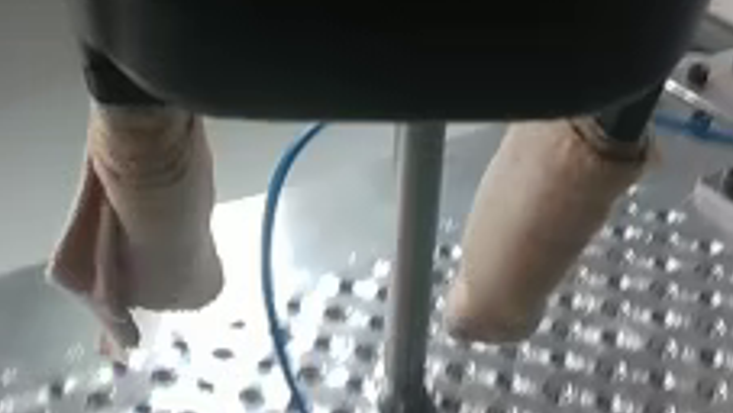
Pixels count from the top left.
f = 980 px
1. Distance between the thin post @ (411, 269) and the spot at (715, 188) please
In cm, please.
16.7
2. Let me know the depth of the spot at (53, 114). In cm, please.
173.9
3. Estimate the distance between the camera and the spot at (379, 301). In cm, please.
32.4
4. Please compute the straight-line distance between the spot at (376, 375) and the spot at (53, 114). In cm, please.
156.5
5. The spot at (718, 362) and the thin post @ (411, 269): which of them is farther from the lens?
spot at (718, 362)
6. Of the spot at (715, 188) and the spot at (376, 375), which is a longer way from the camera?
spot at (715, 188)
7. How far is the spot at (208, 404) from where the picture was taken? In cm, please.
28.5
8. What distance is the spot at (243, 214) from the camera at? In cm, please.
36.0
